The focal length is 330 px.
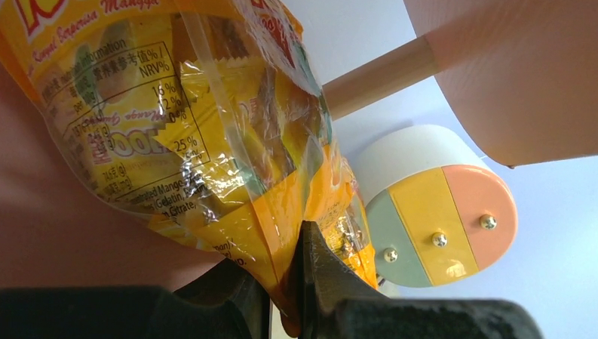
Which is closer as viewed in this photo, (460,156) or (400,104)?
(460,156)

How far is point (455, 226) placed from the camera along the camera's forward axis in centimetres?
48.0

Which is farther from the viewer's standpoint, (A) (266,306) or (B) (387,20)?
(B) (387,20)

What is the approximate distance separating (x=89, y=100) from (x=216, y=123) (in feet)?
0.100

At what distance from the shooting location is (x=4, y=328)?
0.031 metres

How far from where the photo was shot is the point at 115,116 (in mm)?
79

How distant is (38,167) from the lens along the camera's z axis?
0.352 ft

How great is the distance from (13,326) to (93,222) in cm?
9.7

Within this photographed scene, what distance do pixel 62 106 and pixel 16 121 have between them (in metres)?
0.041

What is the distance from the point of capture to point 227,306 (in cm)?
5.6

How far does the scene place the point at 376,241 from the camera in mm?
505

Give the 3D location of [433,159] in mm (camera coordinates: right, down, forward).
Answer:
(196, -14, 467)

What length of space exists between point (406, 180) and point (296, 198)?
1.242ft

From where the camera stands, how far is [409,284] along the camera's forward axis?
547 millimetres

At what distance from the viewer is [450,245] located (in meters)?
0.498

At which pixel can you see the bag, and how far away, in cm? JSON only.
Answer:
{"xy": [185, 118], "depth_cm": 8.2}

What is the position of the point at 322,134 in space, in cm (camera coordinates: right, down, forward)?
(1.0, -1.6, 14.5)

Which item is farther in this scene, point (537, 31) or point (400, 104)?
point (400, 104)
